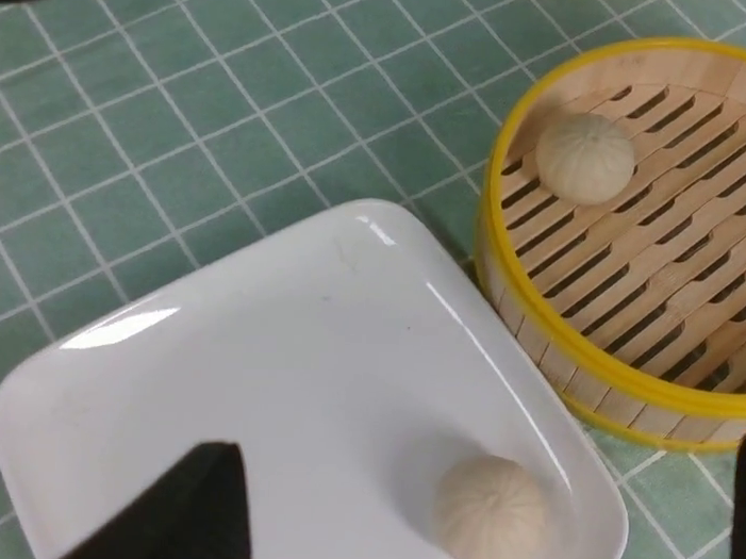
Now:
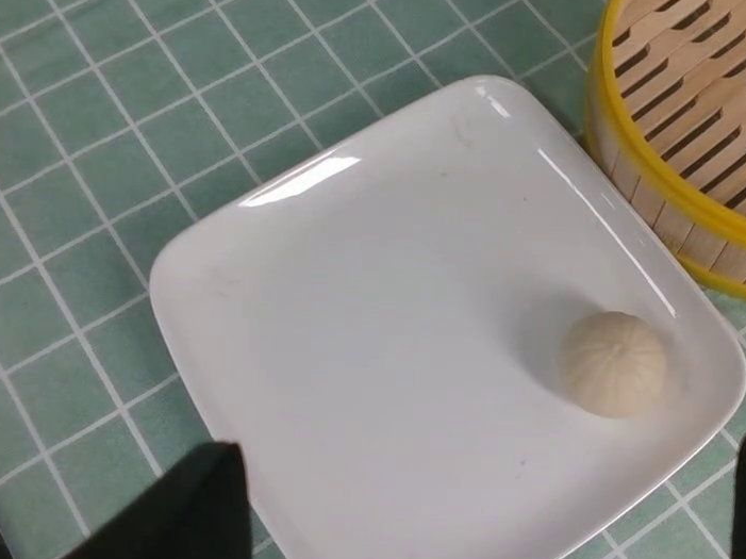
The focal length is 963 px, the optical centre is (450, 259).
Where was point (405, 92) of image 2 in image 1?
[291, 208]
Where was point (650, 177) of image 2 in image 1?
[533, 316]
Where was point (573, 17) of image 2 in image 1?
[468, 140]
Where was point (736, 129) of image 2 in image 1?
[625, 266]
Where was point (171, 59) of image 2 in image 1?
[41, 163]
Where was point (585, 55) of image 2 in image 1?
[478, 180]
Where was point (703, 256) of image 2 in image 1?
[588, 398]
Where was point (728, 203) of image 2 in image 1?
[611, 347]
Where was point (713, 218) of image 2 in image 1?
[595, 364]
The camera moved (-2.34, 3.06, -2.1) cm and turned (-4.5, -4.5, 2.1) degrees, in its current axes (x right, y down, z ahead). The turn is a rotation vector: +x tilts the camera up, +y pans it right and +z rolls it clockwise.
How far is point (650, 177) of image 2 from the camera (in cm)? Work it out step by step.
Match in image 1: (533, 316)
Lens distortion: small
Without the rotation = (533, 316) rotated by (4.5, 4.5, -2.1) degrees = (610, 236)
Disparity in y = 236 - 177 = 59 px
Pixels from centre = 236 - 259 = -23 px
Depth = (focal length * move down - pixels from centre * move ahead) / disparity = (963 * 3.06 - (-23) * (-2.1)) / 59 = (2946.78 - 48.3) / 59 = 2898.48 / 59 = 49.1 cm
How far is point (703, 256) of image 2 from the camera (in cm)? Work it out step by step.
Match in image 1: (588, 398)
Lens distortion: small
Without the rotation = (588, 398) rotated by (4.5, 4.5, -2.1) degrees = (668, 316)
Disparity in y = 316 - 256 = 60 px
Pixels from centre = 316 - 259 = 57 px
Depth = (focal length * move down - pixels from centre * move ahead) / disparity = (963 * 3.06 - 57 * (-2.1)) / 60 = (2946.78 - (-119.7)) / 60 = 3066.48 / 60 = 51.1 cm
